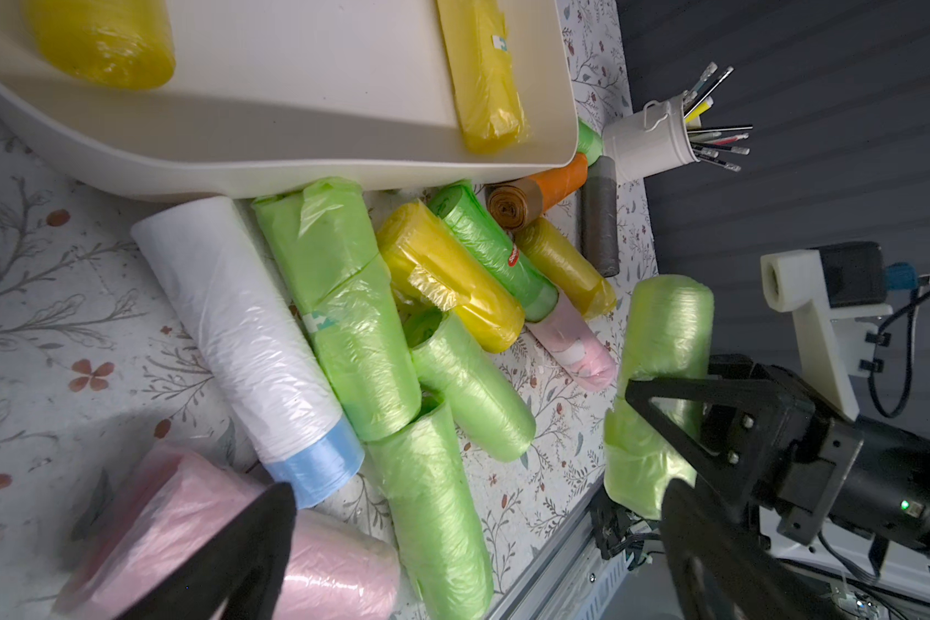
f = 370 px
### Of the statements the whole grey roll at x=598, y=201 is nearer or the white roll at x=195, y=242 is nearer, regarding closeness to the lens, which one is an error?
the whole grey roll is nearer

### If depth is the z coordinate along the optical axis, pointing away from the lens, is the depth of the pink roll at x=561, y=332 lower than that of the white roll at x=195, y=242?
no

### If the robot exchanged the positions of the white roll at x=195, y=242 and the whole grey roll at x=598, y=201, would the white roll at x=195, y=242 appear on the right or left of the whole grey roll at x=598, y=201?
right

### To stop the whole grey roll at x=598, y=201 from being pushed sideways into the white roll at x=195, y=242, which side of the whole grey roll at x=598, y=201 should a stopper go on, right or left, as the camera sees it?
left

